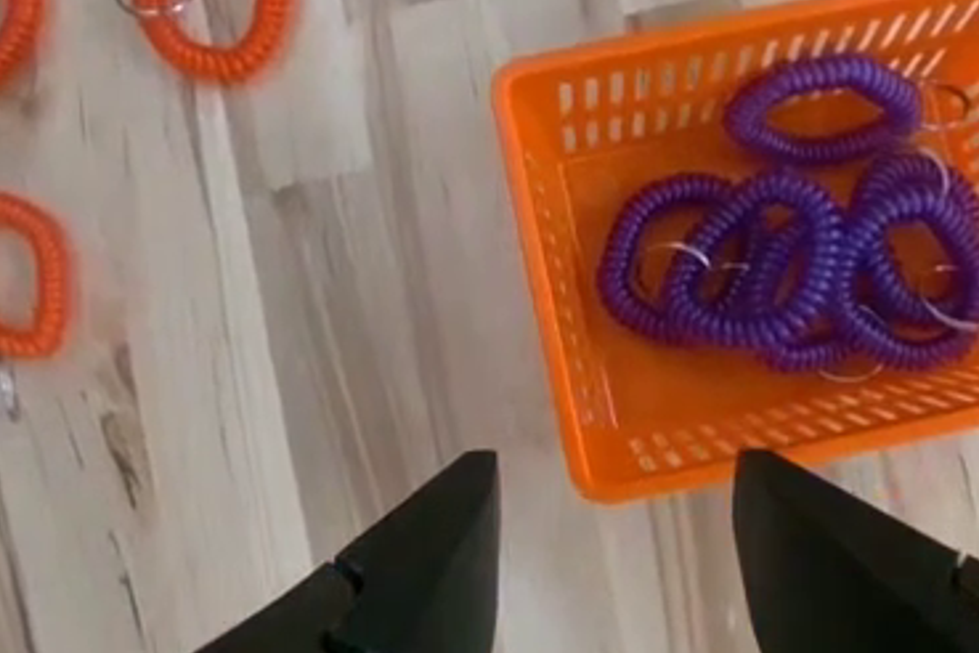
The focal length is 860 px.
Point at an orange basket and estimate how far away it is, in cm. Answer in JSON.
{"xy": [614, 104], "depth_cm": 24.4}
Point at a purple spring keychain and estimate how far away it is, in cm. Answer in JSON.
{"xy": [818, 72], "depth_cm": 23.1}
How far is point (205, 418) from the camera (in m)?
0.271
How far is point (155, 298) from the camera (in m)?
0.274
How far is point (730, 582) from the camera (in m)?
0.265
